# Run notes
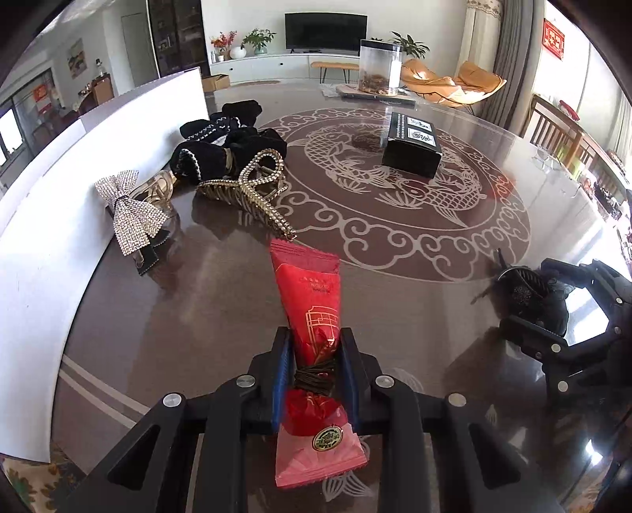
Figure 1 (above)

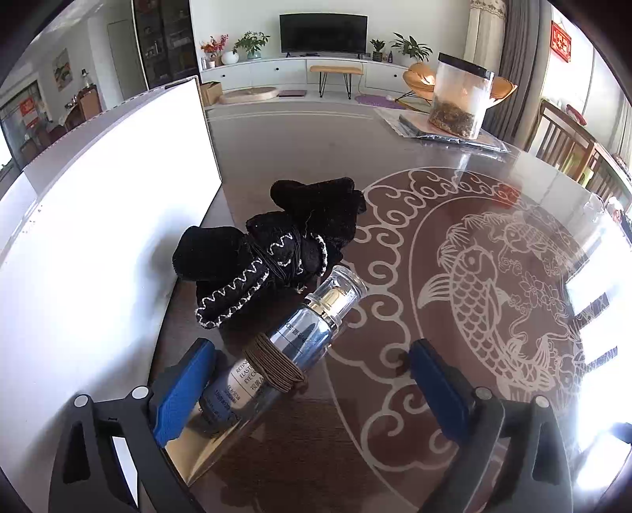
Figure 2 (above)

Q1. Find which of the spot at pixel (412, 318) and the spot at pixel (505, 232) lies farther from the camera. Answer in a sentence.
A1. The spot at pixel (505, 232) is the farther one.

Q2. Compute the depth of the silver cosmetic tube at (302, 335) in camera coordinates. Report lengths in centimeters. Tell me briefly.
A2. Around 9 cm.

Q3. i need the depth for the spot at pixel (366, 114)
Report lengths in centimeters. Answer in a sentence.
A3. The spot at pixel (366, 114) sits about 30 cm away.

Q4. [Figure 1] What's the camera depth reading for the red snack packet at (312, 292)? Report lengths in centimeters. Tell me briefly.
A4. Approximately 11 cm.

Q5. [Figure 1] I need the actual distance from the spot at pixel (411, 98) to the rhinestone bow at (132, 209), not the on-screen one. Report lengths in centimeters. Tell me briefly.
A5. 54 cm or so.

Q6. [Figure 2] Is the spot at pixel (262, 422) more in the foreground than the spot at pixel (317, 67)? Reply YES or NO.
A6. YES.

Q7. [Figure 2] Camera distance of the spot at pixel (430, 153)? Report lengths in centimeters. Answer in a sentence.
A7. It's roughly 23 cm from the lens.

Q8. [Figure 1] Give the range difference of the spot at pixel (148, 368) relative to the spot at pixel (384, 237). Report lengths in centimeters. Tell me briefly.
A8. -5 cm.

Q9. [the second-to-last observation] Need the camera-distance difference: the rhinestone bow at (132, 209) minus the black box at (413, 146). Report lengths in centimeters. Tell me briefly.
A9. -7 cm.

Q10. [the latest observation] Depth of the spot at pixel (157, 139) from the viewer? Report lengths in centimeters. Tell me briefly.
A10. Close to 10 cm.

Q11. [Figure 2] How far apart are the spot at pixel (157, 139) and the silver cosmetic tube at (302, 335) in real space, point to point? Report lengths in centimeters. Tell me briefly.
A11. Looks like 12 cm.

